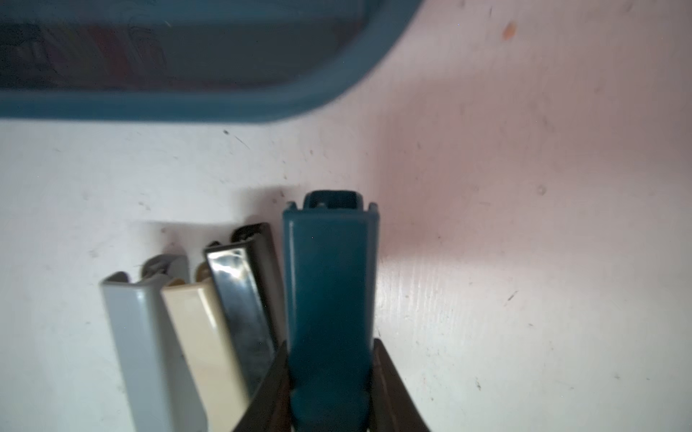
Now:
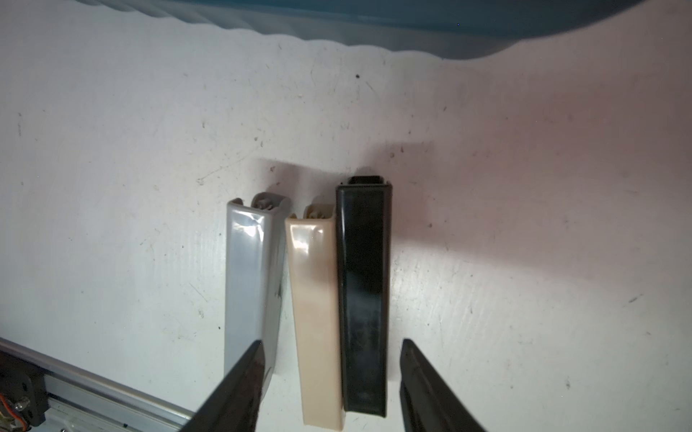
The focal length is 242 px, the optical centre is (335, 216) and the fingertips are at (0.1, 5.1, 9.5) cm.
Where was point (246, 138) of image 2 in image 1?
[131, 204]
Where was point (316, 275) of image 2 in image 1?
[206, 338]
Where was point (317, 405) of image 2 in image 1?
out of view
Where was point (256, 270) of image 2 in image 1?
[145, 343]
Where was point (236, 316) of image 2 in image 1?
[138, 392]
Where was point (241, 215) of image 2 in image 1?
[118, 294]
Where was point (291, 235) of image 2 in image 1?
[171, 304]
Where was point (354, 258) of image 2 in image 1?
[239, 314]
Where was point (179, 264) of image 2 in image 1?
[88, 341]
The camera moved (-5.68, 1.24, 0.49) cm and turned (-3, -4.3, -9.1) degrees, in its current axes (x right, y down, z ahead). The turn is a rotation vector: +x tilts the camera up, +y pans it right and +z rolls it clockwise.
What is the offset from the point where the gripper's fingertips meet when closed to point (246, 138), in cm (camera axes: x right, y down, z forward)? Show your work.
Same point in image 1: (131, 204)
Lens distortion: small
With the camera's turn undone = (131, 204) rotated by (3, 4.3, 9.1) degrees = (164, 163)
Parallax in x = 164 − 246 = -82 px
Pixels from centre = 164 − 335 = -171 px
Depth = (focal length × move right − pixels from centre × move ahead) / parallax = (242 × (-5.68) − (-171) × 0.49) / (-82) = (-1374.56 − (-83.79)) / (-82) = -1290.77 / (-82) = 15.7 cm
Right of the camera ≈ -5.8 cm
Down from the camera ≈ -4.7 cm
Offset = (right, down, depth) − fingertips = (-5.8, -4.7, 15.7) − (0.1, 5.1, 9.5) = (-5.9, -9.8, 6.2) cm
Between the fingers? no
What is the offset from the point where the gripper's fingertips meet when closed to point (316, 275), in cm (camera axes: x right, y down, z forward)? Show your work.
Same point in image 1: (206, 338)
Lens distortion: small
With the camera's turn undone = (206, 338) rotated by (3, 4.3, 9.1) degrees = (216, 299)
Parallax in x = 216 − 316 = -100 px
Pixels from centre = 216 − 335 = -119 px
Depth = (focal length × move right − pixels from centre × move ahead) / parallax = (242 × (-5.68) − (-119) × 0.49) / (-100) = (-1374.56 − (-58.31)) / (-100) = -1316.25 / (-100) = 13.2 cm
Right of the camera ≈ -1.0 cm
Down from the camera ≈ 3.0 cm
Offset = (right, down, depth) − fingertips = (-1.0, 3.0, 13.2) − (0.1, 5.1, 9.5) = (-1.1, -2.1, 3.7) cm
Between the fingers? no
